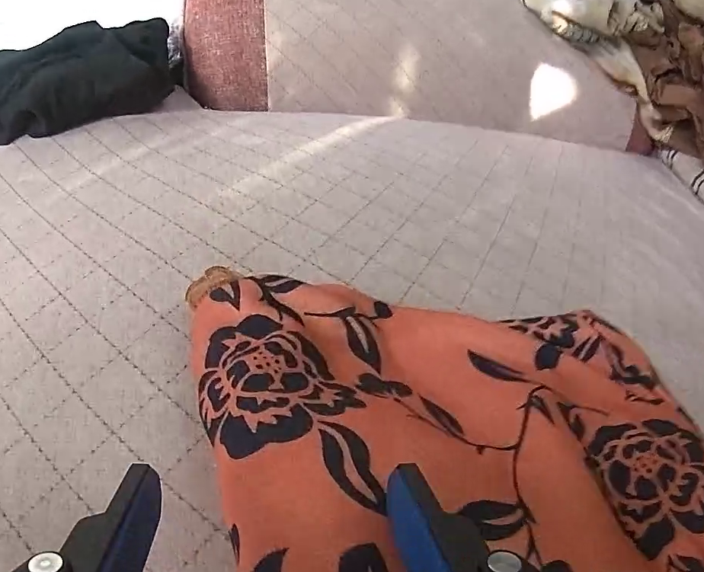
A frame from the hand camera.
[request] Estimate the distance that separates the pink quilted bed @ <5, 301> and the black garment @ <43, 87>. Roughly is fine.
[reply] About 27 centimetres
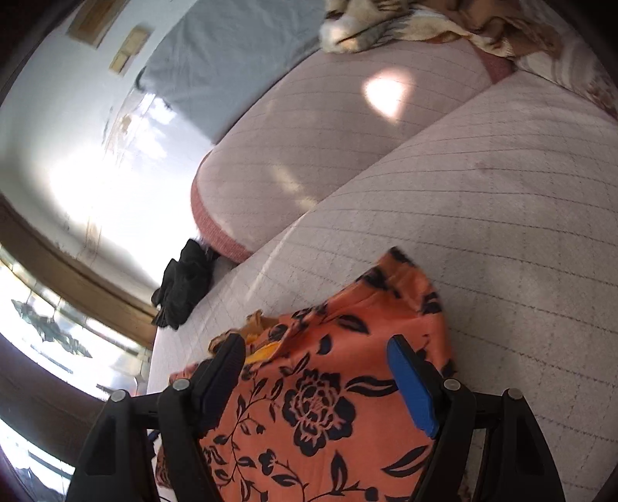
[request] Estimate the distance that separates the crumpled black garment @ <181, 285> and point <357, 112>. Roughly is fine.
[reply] About 54 centimetres
